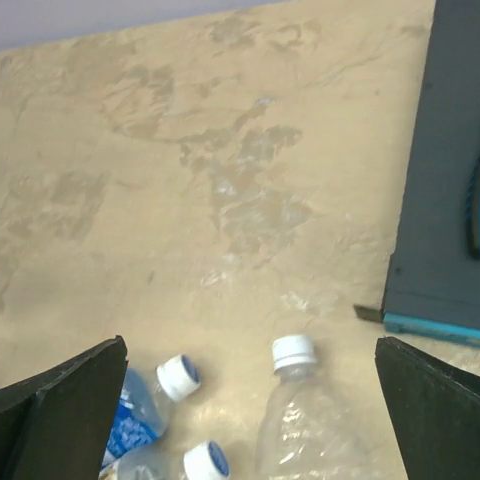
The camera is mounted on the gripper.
Toward the white cap near <177, 375>, how far does the bottle cap near <292, 349> need to go in each camera direction: left/right, up/down, forward/back? left: 84 mm, then down: 23 mm, then forward: 17 mm
Is a gripper opening of 58 mm wide enough to fit around the white cap near <177, 375>? (yes/no) yes
